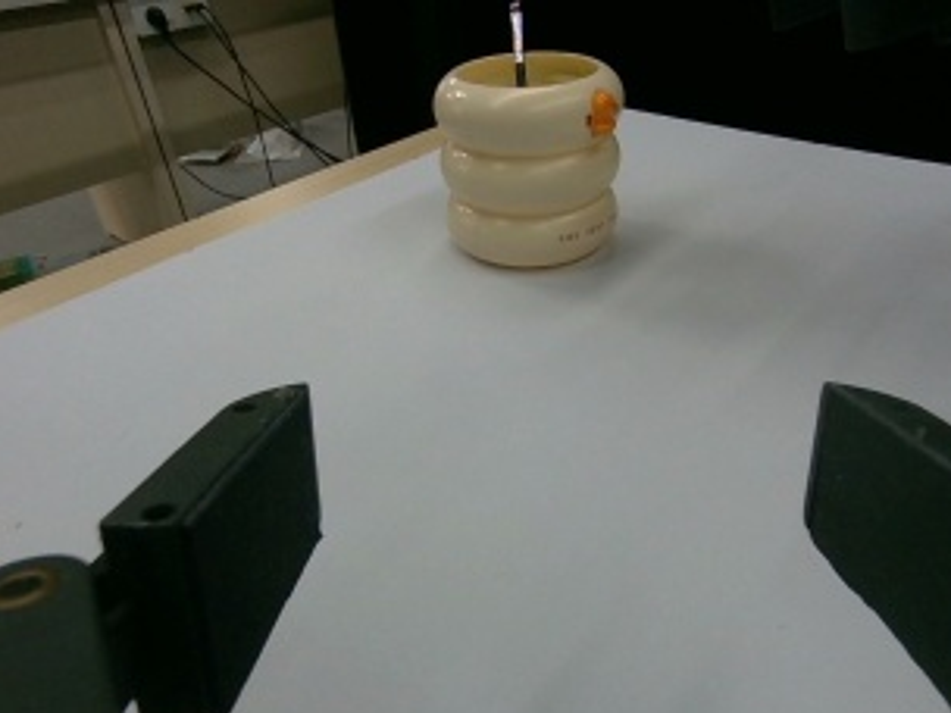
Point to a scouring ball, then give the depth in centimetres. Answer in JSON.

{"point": null, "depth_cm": null}

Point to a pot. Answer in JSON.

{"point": [530, 161]}

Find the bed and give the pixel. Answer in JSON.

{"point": null}

